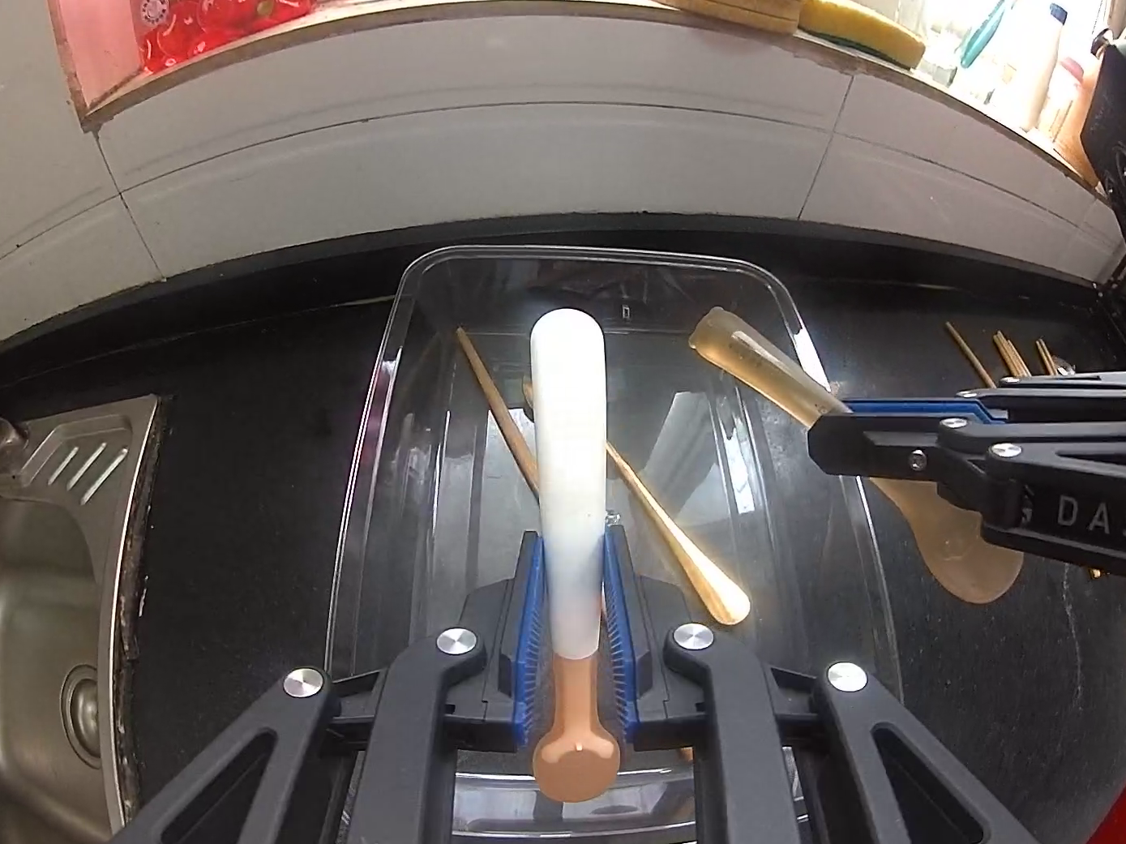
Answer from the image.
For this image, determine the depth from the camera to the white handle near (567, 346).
4.8 inches
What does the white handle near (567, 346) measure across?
0.6 inches
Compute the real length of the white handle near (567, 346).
3.6 inches
